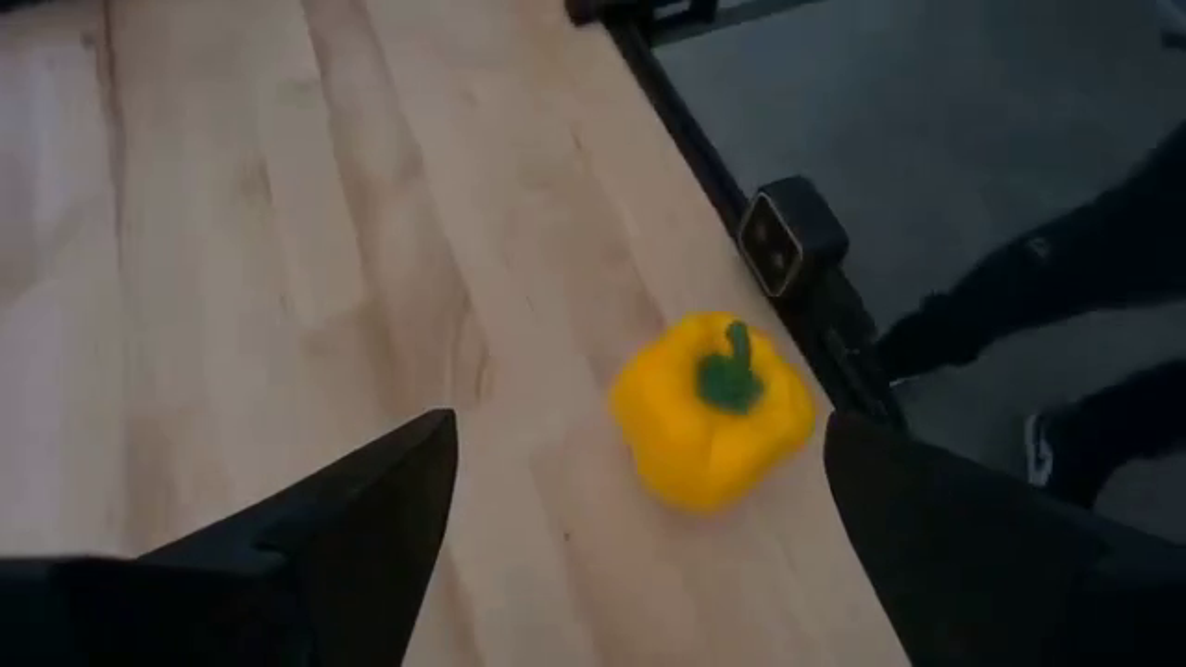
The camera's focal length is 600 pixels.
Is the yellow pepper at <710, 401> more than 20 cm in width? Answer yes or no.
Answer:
no
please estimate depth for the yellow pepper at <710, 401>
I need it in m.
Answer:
0.222
